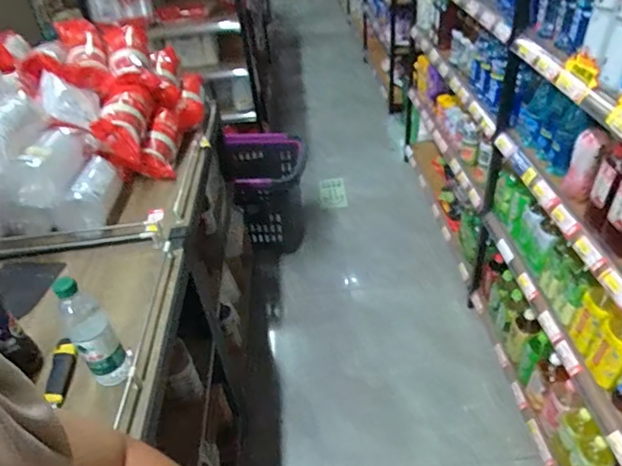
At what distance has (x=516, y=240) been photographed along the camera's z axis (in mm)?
1516

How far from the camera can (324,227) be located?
2481 mm

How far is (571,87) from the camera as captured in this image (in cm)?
107.2

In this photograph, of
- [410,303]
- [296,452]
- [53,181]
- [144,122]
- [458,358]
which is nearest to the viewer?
[53,181]

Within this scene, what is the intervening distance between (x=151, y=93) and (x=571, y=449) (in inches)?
58.99

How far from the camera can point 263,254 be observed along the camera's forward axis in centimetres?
226.4

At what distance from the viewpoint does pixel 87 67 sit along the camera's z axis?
1.181 meters

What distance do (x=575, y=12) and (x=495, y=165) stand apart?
0.601 m

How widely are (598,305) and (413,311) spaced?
3.233 feet

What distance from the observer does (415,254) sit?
231.1cm

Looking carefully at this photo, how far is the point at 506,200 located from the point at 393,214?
3.251ft

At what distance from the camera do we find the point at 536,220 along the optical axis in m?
1.378

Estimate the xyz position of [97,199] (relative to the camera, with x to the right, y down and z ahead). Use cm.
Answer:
(-49.3, -7.8, 111.7)

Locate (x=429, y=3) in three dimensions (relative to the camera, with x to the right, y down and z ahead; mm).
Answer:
(540, -1046, 2204)

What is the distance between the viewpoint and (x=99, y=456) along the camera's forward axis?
0.361 metres

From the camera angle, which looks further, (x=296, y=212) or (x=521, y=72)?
(x=296, y=212)

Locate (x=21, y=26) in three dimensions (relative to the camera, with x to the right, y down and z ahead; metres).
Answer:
(-0.850, -0.605, 1.416)

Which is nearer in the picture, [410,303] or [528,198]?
[528,198]

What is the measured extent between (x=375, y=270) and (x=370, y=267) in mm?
29

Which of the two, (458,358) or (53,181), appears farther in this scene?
(458,358)

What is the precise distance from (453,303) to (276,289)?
0.770 m

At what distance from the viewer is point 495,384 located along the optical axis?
1.768 m

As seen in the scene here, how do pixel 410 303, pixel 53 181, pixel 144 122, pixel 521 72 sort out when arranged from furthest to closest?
pixel 410 303 > pixel 521 72 > pixel 144 122 > pixel 53 181
